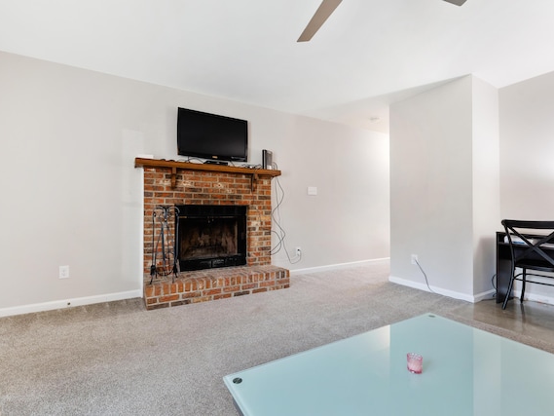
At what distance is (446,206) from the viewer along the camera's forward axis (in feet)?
10.3

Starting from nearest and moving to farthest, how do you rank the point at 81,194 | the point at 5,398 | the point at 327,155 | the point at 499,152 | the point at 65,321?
the point at 5,398, the point at 65,321, the point at 81,194, the point at 499,152, the point at 327,155

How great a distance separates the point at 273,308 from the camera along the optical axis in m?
2.66

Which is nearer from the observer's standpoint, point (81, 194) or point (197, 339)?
point (197, 339)

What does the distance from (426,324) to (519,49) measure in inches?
98.5

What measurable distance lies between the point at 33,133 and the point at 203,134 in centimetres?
154

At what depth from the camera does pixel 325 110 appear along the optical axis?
3.91 meters

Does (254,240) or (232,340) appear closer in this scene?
(232,340)

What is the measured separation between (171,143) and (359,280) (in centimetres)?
283

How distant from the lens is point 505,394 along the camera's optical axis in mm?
1010

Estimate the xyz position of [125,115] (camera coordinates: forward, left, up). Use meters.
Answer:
(2.96, 1.56, 0.95)

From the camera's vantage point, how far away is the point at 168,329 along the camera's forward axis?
217 centimetres

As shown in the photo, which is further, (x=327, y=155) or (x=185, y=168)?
(x=327, y=155)

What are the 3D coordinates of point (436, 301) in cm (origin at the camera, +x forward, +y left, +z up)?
(292, -161, -94)

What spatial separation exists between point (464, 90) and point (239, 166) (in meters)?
2.57

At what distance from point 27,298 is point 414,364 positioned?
308 centimetres

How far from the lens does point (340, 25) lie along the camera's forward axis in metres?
2.13

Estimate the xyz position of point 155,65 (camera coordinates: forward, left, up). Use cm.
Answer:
(273, 116, 135)

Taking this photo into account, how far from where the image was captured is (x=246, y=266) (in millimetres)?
3540

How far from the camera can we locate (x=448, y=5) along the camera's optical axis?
76.1 inches

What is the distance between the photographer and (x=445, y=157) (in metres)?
3.15

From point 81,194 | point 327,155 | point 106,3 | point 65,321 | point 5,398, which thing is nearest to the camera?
point 5,398

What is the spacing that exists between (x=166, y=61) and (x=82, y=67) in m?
0.85
